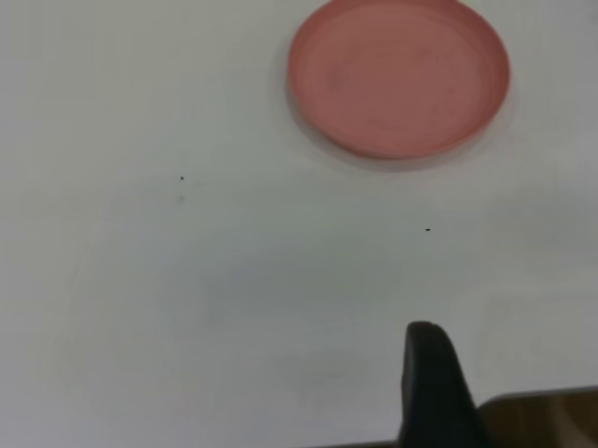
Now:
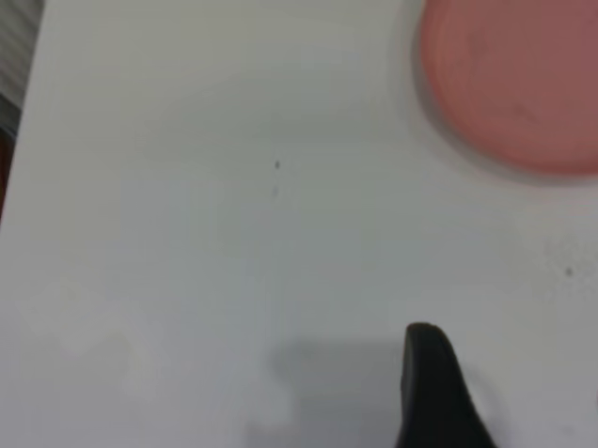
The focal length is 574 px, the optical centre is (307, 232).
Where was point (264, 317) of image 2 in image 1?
[179, 299]
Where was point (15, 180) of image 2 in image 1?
out of view
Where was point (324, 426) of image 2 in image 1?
[242, 383]
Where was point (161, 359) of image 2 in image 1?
[82, 349]
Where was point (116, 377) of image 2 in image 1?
[37, 372]
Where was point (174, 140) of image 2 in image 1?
[87, 165]
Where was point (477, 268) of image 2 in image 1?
[356, 234]
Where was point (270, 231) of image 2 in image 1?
[179, 228]
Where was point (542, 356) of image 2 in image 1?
[417, 294]
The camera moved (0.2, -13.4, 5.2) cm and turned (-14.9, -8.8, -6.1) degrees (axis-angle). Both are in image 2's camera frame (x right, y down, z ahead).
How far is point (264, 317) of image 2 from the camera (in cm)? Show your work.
Same point in image 1: (179, 299)
Lens distortion: small
Without the rotation = (179, 299) rotated by (14.9, 8.8, 6.1) degrees = (271, 140)
Shift in y = 140 − 317 = -177 px
Pixels from centre = 140 − 232 = -92 px
Depth = (focal length × move down − pixels from centre × move ahead) / shift = (574 × (-13.4) − (-92) × 5.2) / (-177) = (-7691.6 − (-478.4)) / (-177) = -7213.2 / (-177) = 40.8 cm
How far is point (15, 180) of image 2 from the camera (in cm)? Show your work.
Same point in image 1: out of view, so can't triangulate
Depth by eye ≈ 45.1 cm
